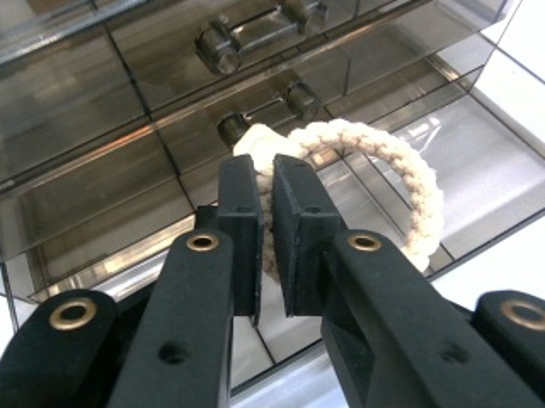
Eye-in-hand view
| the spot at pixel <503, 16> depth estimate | 166 mm |
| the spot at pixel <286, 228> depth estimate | 88 mm |
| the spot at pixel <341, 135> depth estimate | 111 mm |
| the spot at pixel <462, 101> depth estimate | 196 mm |
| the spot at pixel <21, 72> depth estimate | 80 mm |
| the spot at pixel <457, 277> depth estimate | 154 mm |
